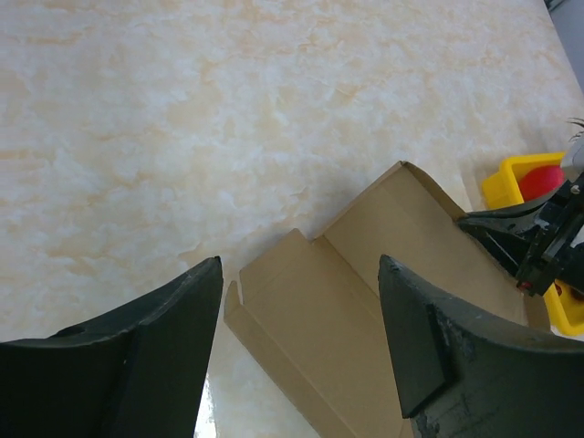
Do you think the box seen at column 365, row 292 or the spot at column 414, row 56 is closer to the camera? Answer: box seen at column 365, row 292
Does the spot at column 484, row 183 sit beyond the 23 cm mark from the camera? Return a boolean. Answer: true
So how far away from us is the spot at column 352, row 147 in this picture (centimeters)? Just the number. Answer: 49.4
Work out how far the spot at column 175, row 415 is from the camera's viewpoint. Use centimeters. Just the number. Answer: 9.6
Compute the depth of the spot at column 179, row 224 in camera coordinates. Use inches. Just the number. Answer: 15.5
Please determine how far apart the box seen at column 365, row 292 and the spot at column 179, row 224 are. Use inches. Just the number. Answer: 9.0
